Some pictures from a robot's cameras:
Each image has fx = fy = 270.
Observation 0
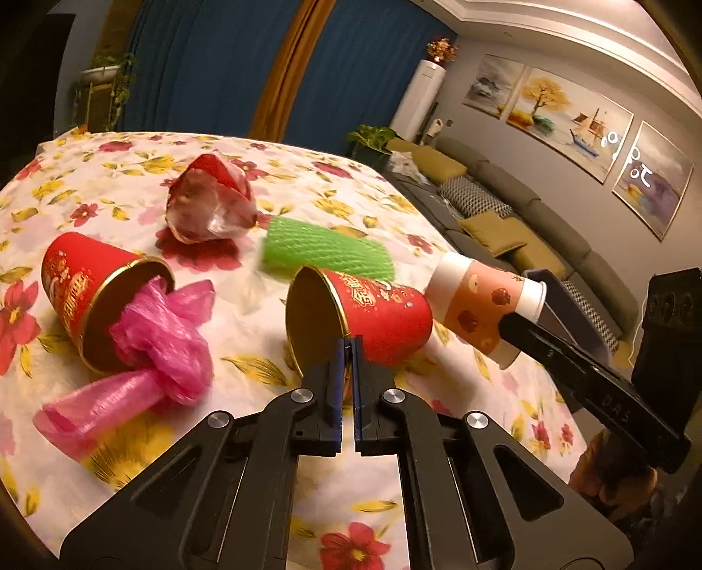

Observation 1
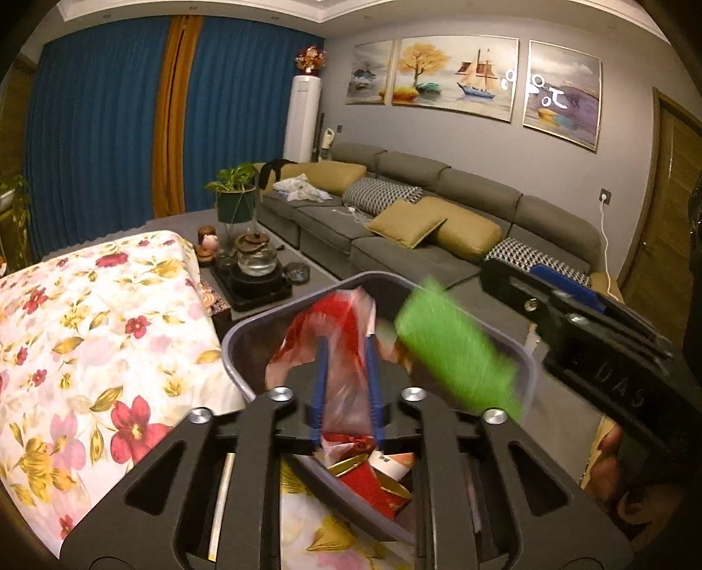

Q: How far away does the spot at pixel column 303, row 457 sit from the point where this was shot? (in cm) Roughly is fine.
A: 12
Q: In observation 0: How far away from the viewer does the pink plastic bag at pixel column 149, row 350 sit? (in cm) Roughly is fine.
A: 9
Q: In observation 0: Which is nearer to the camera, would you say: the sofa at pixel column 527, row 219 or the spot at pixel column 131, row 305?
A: spot at pixel column 131, row 305
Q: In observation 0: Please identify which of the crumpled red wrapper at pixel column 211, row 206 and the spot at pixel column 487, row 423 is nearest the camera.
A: spot at pixel column 487, row 423
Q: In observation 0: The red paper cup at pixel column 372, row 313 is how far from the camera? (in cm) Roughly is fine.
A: 14
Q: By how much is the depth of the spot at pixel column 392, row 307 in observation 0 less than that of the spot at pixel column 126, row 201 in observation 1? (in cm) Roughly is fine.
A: 183
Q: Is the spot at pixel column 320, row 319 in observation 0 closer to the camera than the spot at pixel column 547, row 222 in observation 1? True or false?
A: true
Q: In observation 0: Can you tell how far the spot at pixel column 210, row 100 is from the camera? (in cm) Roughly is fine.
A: 200
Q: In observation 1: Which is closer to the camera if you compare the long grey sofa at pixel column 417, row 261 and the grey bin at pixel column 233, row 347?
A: grey bin
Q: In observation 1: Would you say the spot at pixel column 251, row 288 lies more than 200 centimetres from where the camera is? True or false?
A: false
